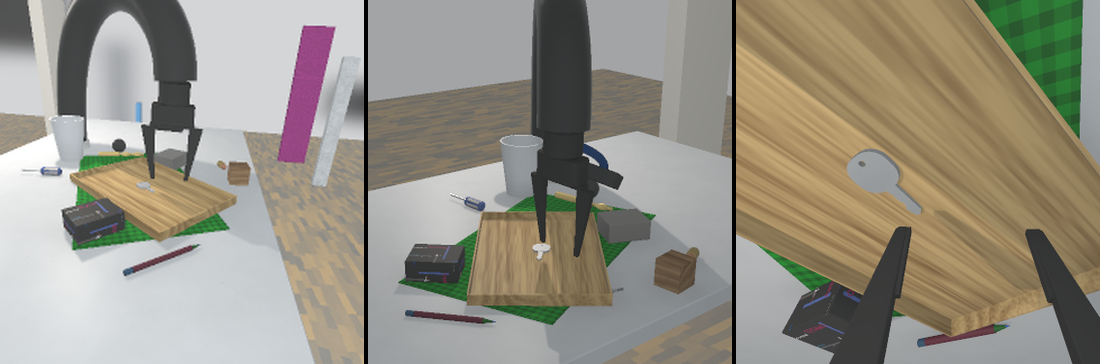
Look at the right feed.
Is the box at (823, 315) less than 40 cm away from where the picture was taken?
Yes

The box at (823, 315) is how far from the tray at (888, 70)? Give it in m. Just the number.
0.196

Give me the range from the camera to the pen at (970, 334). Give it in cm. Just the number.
26.5

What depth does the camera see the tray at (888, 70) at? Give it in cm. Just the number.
9.7

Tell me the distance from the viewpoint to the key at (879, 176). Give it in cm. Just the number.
13.4

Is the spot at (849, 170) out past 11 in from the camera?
No

